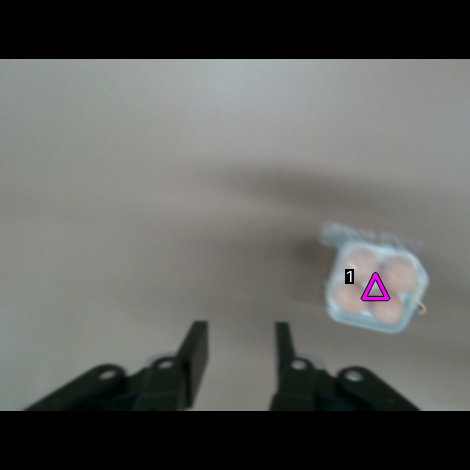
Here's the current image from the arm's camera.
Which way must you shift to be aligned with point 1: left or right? right
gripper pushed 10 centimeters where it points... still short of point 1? yes
